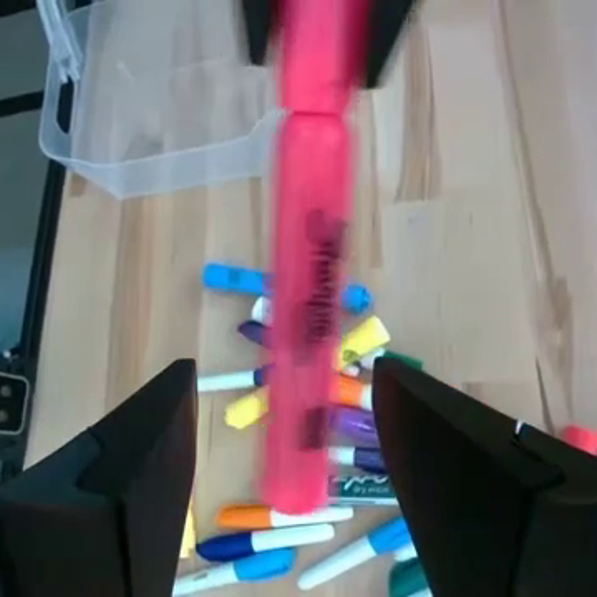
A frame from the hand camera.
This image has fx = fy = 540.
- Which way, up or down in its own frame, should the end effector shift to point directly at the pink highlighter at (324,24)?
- You'd move up.
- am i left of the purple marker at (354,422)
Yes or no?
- yes
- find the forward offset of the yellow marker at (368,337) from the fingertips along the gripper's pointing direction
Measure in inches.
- Around 7.8 in to go.
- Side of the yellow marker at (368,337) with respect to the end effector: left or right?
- It's right for the yellow marker at (368,337).
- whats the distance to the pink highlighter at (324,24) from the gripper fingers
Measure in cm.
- approx 6.8 cm
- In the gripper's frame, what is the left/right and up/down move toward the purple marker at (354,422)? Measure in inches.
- In gripper coordinates, pointing the fingers straight at the purple marker at (354,422) calls for a shift of 2.2 in to the right and 5.3 in down.
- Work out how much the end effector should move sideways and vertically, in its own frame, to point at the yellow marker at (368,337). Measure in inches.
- It's 2.5 in to the right and 3.3 in down.
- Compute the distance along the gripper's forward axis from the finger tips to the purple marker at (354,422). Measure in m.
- About 0.188 m along the axis.
